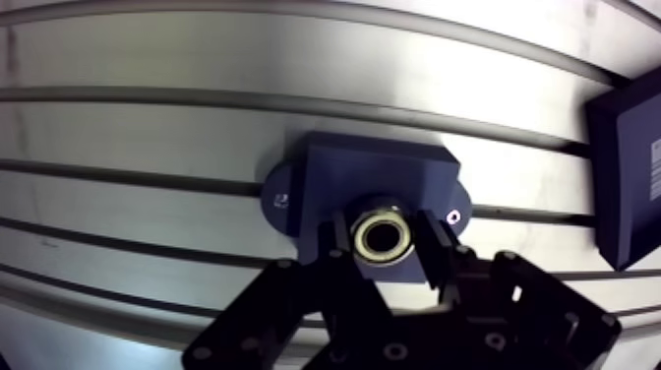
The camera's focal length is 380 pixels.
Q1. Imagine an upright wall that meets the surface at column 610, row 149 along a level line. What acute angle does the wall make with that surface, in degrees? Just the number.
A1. 0

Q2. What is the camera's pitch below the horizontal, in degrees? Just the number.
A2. 65

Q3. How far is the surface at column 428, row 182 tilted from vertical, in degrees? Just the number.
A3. 84

